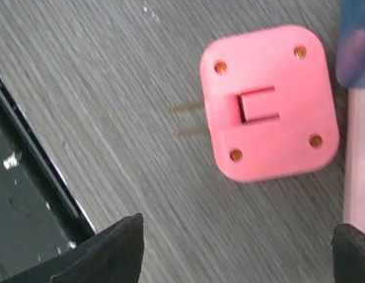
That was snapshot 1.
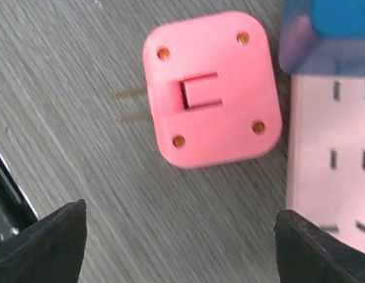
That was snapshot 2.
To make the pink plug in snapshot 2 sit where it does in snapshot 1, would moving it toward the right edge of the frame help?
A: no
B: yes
B
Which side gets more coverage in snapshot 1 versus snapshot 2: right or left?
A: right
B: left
B
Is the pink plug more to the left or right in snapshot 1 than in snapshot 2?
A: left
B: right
B
